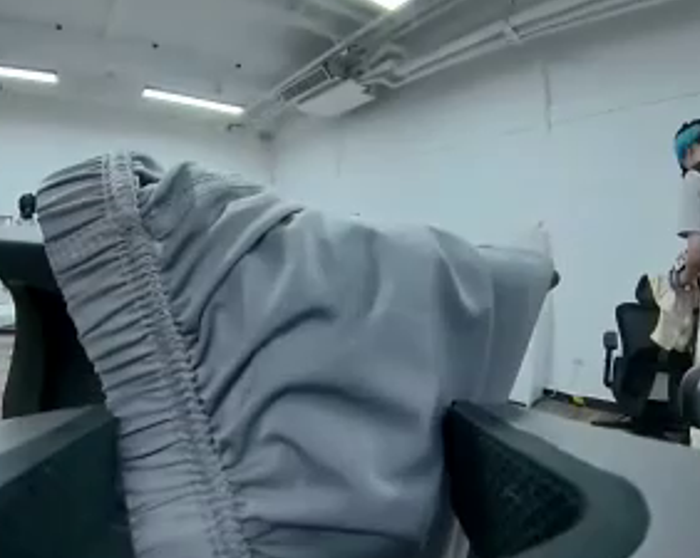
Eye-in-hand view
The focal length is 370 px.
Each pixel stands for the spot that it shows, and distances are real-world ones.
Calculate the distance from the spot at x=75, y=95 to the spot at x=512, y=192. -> approx. 5.11 metres
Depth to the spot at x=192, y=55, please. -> approx. 3.64 metres
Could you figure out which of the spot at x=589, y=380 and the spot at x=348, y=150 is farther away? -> the spot at x=348, y=150
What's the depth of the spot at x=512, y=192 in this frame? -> approx. 3.04 metres
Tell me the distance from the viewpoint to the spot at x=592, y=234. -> approx. 2.62 metres
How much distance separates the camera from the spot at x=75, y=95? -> approx. 3.59 metres
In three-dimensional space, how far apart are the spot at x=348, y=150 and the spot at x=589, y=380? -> approx. 3.40 metres
